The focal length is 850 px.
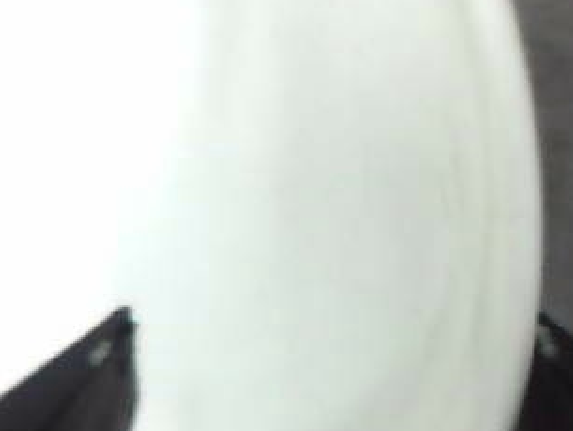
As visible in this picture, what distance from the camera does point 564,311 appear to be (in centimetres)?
15.7

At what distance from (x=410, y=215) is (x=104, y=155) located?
0.294ft

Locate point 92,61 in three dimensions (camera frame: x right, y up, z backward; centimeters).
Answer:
(-4.7, 3.7, -20.5)

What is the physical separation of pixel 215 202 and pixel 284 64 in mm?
37

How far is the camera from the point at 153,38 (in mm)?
189

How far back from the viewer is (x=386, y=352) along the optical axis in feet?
0.541

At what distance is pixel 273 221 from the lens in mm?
178

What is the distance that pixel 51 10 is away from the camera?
0.208m

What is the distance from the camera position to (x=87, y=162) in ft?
0.710

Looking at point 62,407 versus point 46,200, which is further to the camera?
point 46,200

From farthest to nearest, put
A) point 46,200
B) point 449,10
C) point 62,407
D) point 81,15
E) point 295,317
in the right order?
point 46,200
point 81,15
point 295,317
point 449,10
point 62,407

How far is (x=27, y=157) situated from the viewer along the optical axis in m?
0.229

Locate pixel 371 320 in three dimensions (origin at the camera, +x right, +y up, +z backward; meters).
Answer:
(0.016, -0.020, -0.166)

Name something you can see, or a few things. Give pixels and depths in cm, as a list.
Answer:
- plate [170,93]: 19.0 cm

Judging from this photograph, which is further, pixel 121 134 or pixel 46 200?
pixel 46 200

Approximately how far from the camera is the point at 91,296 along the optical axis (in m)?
0.226

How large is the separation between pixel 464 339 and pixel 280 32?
6.8cm

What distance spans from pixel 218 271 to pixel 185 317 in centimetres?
1.9
